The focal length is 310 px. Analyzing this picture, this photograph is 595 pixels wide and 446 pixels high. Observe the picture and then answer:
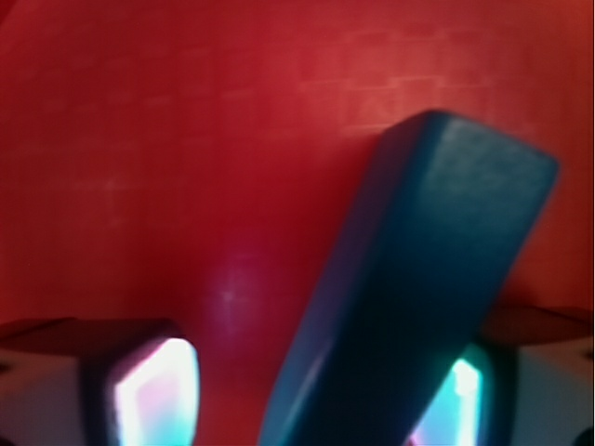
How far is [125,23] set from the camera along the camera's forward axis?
62 mm

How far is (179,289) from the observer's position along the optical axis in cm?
7.2

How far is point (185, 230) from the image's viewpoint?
69 mm

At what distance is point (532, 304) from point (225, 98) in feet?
0.266

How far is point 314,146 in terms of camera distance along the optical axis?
2.47 inches

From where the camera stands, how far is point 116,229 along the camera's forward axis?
0.071 meters

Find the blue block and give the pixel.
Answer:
(419, 288)

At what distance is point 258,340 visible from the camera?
0.072 m

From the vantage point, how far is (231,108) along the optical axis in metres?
0.063

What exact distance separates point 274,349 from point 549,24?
0.298ft

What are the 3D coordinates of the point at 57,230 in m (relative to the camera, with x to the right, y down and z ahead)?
(-0.055, 0.001, 0.072)

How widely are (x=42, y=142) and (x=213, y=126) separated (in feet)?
0.142

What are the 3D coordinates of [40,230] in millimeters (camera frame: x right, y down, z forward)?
(-60, 1, 73)

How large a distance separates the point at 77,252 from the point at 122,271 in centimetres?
1.3

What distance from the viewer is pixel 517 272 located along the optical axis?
6.4cm
